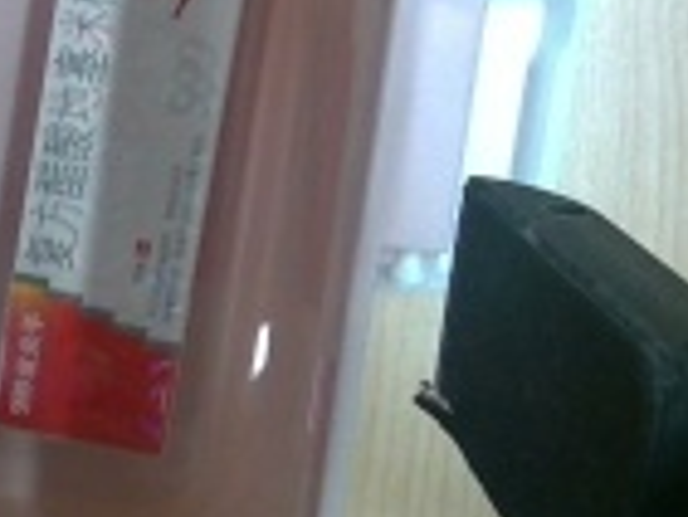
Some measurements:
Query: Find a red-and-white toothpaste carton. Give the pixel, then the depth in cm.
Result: (129, 119), 22.3 centimeters
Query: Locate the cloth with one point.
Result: I don't see any cloth in this image.
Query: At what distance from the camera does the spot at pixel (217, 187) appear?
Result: Its depth is about 25.5 centimeters.
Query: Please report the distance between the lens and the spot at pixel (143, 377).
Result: It's roughly 23.0 centimeters from the lens.
